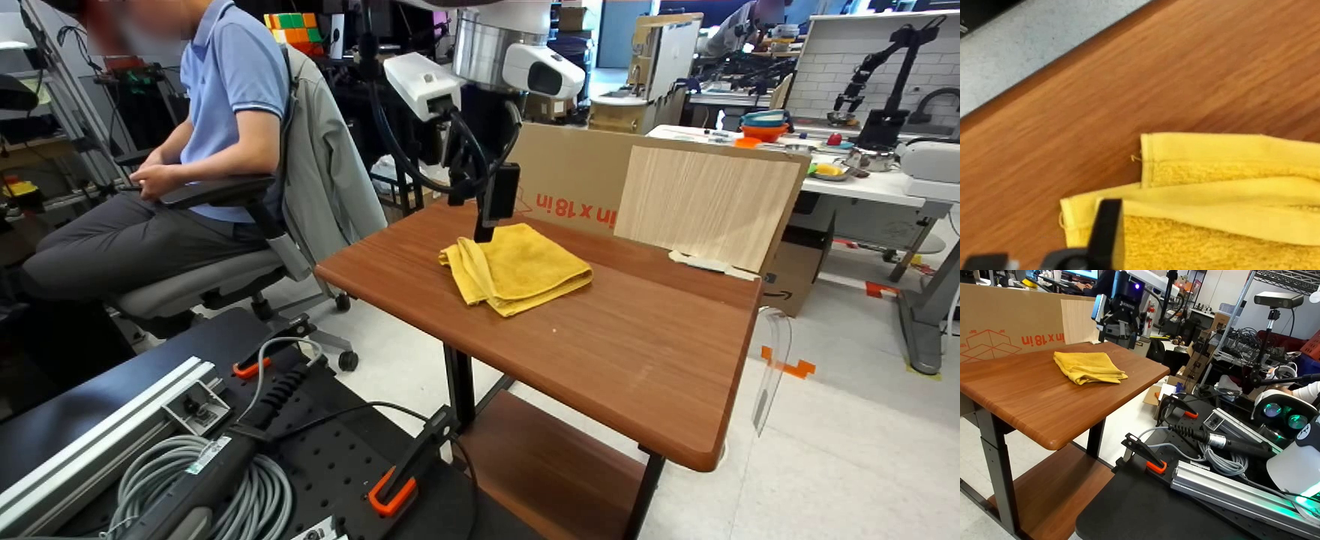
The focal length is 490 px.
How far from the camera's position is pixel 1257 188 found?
0.242 m

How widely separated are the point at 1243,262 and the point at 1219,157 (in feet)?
0.194

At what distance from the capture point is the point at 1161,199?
24.3cm

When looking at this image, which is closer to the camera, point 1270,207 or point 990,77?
point 1270,207

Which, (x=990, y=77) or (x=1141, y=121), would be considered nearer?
(x=1141, y=121)

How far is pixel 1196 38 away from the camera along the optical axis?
0.805ft

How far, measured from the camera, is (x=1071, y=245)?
0.812ft

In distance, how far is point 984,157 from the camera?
0.247 metres

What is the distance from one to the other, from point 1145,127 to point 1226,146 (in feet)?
0.138

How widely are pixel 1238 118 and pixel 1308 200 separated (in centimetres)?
5.6

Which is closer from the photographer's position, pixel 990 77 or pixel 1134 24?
pixel 1134 24

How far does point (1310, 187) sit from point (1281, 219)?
0.074 feet

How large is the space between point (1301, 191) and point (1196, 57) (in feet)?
0.285

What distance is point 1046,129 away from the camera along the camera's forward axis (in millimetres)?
246

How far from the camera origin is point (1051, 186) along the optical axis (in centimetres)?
25.0

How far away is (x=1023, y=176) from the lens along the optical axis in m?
0.248

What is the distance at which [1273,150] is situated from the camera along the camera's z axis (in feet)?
0.795

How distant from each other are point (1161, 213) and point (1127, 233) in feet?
0.070

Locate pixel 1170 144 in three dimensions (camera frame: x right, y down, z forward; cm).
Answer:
(1.5, 0.5, 24.3)

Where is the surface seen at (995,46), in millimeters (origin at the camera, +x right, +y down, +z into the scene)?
(-291, -179, 1024)

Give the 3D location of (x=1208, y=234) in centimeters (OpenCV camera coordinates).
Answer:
(3.6, 5.1, 24.9)
